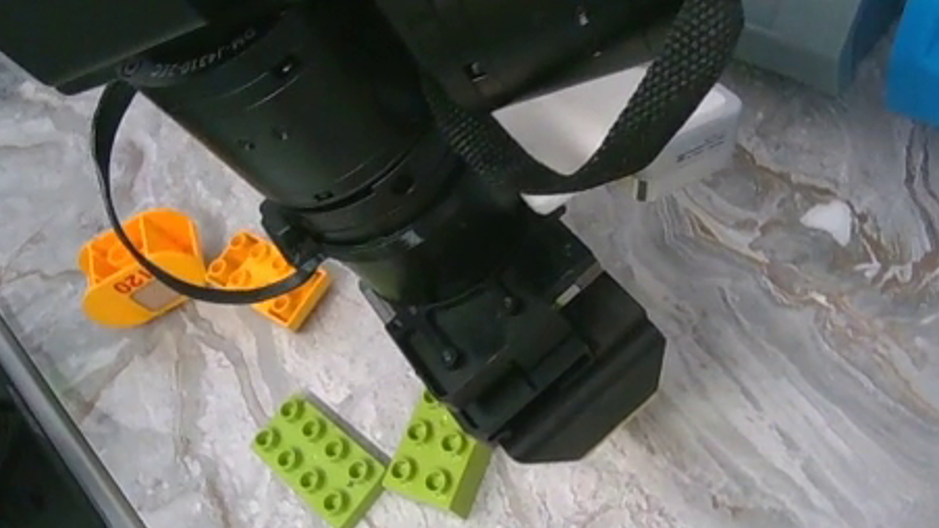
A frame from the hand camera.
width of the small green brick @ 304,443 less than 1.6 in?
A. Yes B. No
A
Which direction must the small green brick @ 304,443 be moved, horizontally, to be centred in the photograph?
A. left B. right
B
